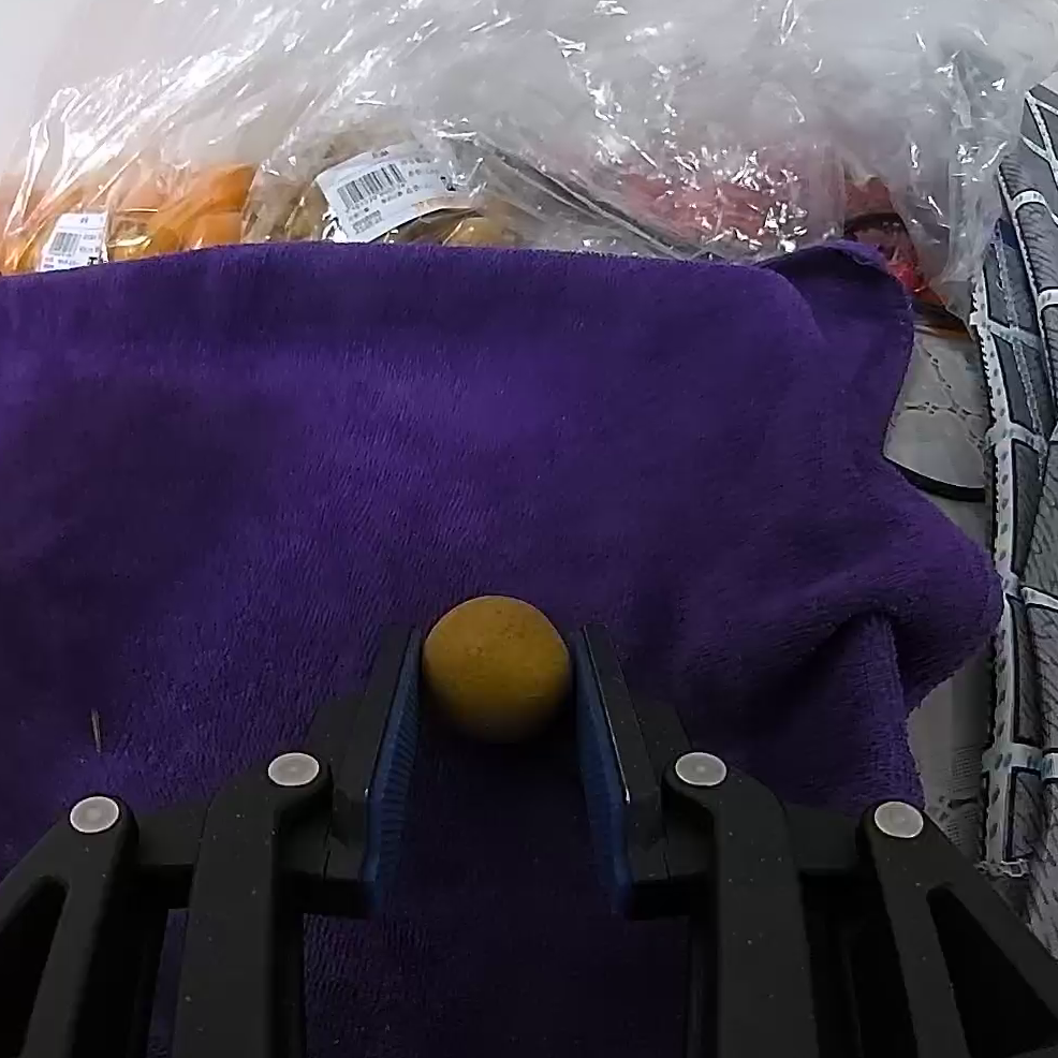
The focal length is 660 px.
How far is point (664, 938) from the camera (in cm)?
8.9
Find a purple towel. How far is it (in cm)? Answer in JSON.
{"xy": [230, 465], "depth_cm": 17.3}
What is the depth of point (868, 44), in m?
0.140
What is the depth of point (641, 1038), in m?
0.077
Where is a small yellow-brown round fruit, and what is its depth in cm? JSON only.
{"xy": [498, 673], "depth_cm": 10.2}
